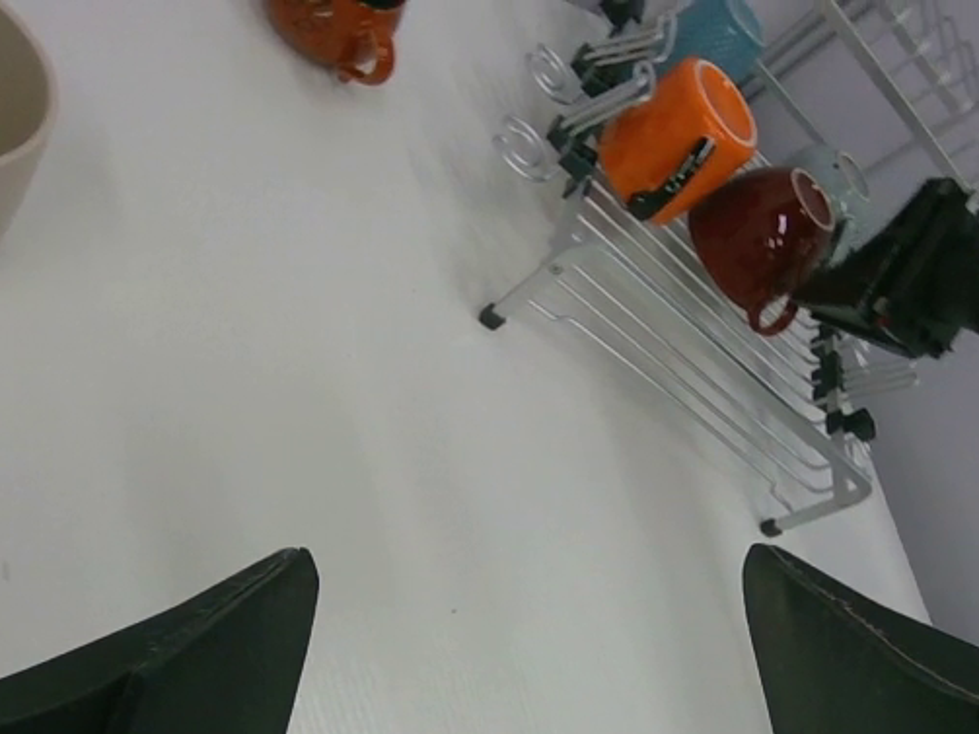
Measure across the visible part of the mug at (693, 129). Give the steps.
Real size ≈ 11.3 cm
Opposite edges: (615, 192), (738, 93)
Apparent size = √((738 − 615)² + (192 − 93)²) = 158 px
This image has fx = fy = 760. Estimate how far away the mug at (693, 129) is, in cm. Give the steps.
Depth = focal length × real size ÷ apparent size = 760 × 11.3 ÷ 158 = 54.4 cm
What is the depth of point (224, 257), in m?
0.387
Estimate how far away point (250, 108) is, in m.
0.424
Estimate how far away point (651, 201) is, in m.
0.534
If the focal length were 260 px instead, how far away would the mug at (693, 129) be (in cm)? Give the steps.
Depth = focal length × real size ÷ apparent size = 260 × 11.3 ÷ 158 = 18.6 cm
